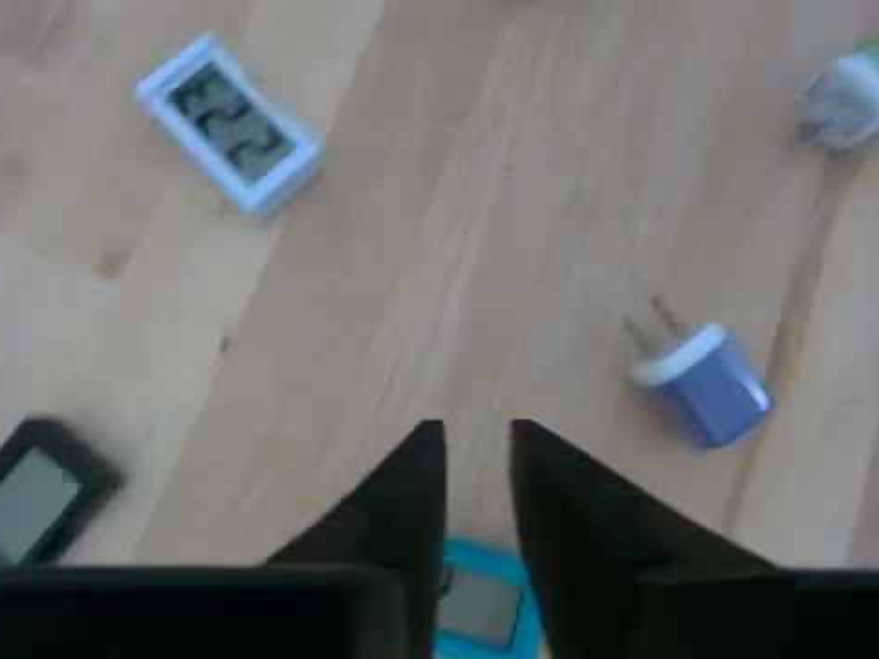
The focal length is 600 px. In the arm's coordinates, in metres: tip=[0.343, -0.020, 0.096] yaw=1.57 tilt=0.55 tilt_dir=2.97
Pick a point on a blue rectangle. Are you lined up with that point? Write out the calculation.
Blue rectangle: at (480, 595)
Going straight down, the gripper lands at: (419, 445)
Offset right in the image ≈ 0.019 m
Offset up in the image ≈ -0.048 m
Image right, in the arm's axes = (cos(yaw), sin(yaw)) = (cos(1.57), sin(1.57)) = (0.001, 1.000)
Image up, in the arm's axes = (-sin(yaw), cos(yaw)) = (-1.000, 0.001)
Move = offset right * image right + offset up * image up = 0.019 * (0.001, 1.000) + (-0.048) * (-1.000, 0.001) = (0.048, 0.019) m
Goal = tip + move = (0.343, -0.020) + (0.048, 0.019) = (0.391, -0.001) m
Distance to move = sqrt(0.048^2 + 0.019^2) = 0.052 m
Lined up (within 0.02 m)? 0.052 >= 0.02, so no
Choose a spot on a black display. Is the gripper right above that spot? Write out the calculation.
Black display: at (2, 522)
Going straight down, the gripper lands at: (419, 445)
Offset right in the image ≈ -0.130 m
Offset up in the image ≈ -0.024 m
Image right, in the arm's axes = (cos(yaw), sin(yaw)) = (cos(1.57), sin(1.57)) = (0.001, 1.000)
Image up, in the arm's axes = (-sin(yaw), cos(yaw)) = (-1.000, 0.001)
Move = offset right * image right + offset up * image up = -0.130 * (0.001, 1.000) + (-0.024) * (-1.000, 0.001) = (0.024, -0.130) m
Goal = tip + move = (0.343, -0.020) + (0.024, -0.130) = (0.367, -0.150) m
Distance to move = sqrt(0.024^2 + (-0.130)^2) = 0.132 m
Lined up (within 0.02 m)? 0.132 >= 0.02, so no
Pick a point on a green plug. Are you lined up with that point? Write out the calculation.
Green plug: at (872, 83)
Going straight down, the gripper lands at: (419, 445)
Offset right in the image ≈ 0.160 m
Offset up in the image ≈ 0.126 m
Image right, in the arm's axes = (cos(yaw), sin(yaw)) = (cos(1.57), sin(1.57)) = (0.001, 1.000)
Image up, in the arm's axes = (-sin(yaw), cos(yaw)) = (-1.000, 0.001)
Move = offset right * image right + offset up * image up = 0.160 * (0.001, 1.000) + 0.126 * (-1.000, 0.001) = (-0.126, 0.160) m
Goal = tip + move = (0.343, -0.020) + (-0.126, 0.160) = (0.217, 0.140) m
Distance to move = sqrt((-0.126)^2 + 0.160^2) = 0.204 m
Lined up (within 0.02 m)? 0.204 >= 0.02, so no
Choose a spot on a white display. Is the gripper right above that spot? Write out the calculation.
White display: at (226, 149)
Going straight down, the gripper lands at: (419, 445)
Offset right in the image ≈ -0.069 m
Offset up in the image ≈ 0.102 m
Image right, in the arm's axes = (cos(yaw), sin(yaw)) = (cos(1.57), sin(1.57)) = (0.001, 1.000)
Image up, in the arm's axes = (-sin(yaw), cos(yaw)) = (-1.000, 0.001)
Move = offset right * image right + offset up * image up = -0.069 * (0.001, 1.000) + 0.102 * (-1.000, 0.001) = (-0.102, -0.069) m
Goal = tip + move = (0.343, -0.020) + (-0.102, -0.069) = (0.241, -0.089) m
Distance to move = sqrt((-0.102)^2 + (-0.069)^2) = 0.123 m
Lined up (within 0.02 m)? 0.123 >= 0.02, so no
